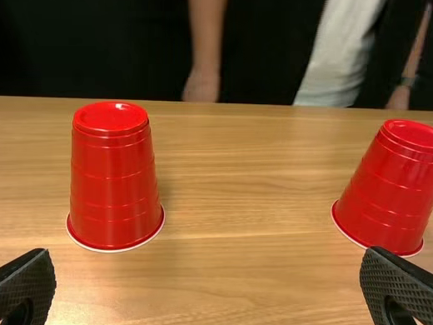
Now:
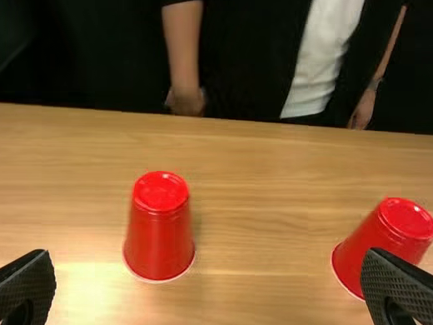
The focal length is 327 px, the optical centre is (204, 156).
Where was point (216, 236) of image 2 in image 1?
[188, 200]
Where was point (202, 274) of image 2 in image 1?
[172, 239]
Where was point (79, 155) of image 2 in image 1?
[19, 133]
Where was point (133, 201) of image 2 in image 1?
[73, 127]
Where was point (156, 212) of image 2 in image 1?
[105, 135]
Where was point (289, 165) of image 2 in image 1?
[266, 136]
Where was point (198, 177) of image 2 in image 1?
[164, 149]
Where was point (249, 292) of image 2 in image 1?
[235, 255]
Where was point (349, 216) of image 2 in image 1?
[341, 176]
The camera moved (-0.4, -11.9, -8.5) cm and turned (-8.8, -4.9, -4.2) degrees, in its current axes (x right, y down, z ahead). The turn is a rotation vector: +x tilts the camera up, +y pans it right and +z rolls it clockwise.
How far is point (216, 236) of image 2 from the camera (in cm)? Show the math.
Same point in image 1: (188, 200)
Lens distortion: small
Without the rotation = (188, 200) rotated by (8.8, 4.9, 4.2) degrees = (215, 149)
Shift in y = 149 - 236 = -87 px
Pixels from centre = 149 - 156 = -7 px
Depth = (focal length * move down - pixels from centre * move ahead) / shift = (327 * (-11.9) - (-7) * (-8.5)) / (-87) = (-3891.3 - 59.5) / (-87) = -3950.8 / (-87) = 45.4 cm
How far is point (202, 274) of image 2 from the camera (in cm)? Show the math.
Same point in image 1: (172, 239)
Lens distortion: small
Without the rotation = (172, 239) rotated by (8.8, 4.9, 4.2) degrees = (197, 185)
Shift in y = 185 - 274 = -89 px
Pixels from centre = 185 - 156 = 29 px
Depth = (focal length * move down - pixels from centre * move ahead) / shift = (327 * (-11.9) - 29 * (-8.5)) / (-89) = (-3891.3 - (-246.5)) / (-89) = -3644.8 / (-89) = 41.0 cm
